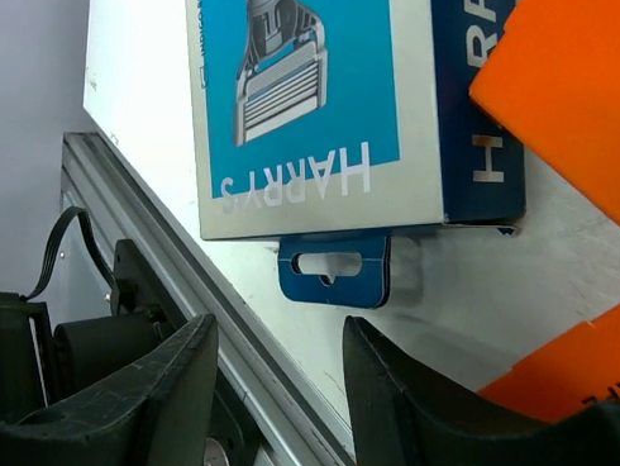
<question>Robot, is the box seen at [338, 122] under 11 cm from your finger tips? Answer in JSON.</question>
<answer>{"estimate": true}</answer>
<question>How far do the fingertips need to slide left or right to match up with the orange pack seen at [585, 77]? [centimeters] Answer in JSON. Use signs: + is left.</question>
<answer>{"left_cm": -5.8}</answer>
